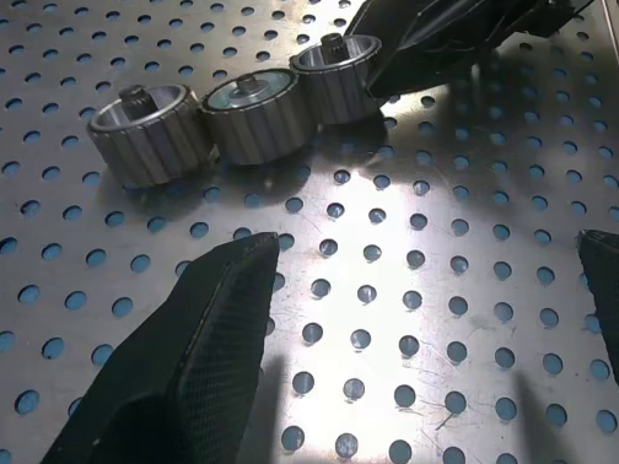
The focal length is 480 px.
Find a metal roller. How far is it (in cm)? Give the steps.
Location: (151, 138)
Edge pixels: (103, 157), (199, 109)
Size in the image = sqrt((199 - 103)**2 + (157 - 109)**2) = 107 px
Real size ~ 3.4 cm
Depth = focal length * real size / size in the image = 480 * 3.4 / 107 = 15.3 cm
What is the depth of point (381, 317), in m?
0.15
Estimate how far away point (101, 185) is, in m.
0.17
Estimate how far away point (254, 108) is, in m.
0.16
